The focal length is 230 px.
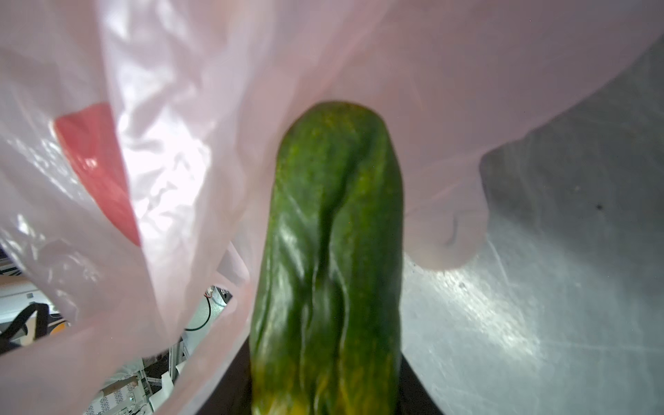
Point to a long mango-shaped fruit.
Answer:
(331,251)

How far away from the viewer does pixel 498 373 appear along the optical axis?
13.4cm

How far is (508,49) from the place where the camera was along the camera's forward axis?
0.344ft

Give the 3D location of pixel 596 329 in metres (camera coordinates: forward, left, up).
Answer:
(0.104, -0.121, -0.054)

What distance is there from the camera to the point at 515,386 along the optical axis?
0.129 meters

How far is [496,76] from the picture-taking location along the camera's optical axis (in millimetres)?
110

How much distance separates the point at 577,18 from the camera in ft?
0.297

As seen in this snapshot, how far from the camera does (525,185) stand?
0.361ft

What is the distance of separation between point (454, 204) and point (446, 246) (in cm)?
2.5

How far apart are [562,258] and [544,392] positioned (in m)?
0.070

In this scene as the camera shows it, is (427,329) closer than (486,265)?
No

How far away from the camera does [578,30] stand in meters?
0.091

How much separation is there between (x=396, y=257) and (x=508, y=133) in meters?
0.092

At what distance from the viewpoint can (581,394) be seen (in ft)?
0.364

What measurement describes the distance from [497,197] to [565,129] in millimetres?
36

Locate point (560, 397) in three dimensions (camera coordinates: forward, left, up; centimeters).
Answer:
(11.7, -11.8, -9.2)

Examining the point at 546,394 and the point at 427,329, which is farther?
the point at 427,329
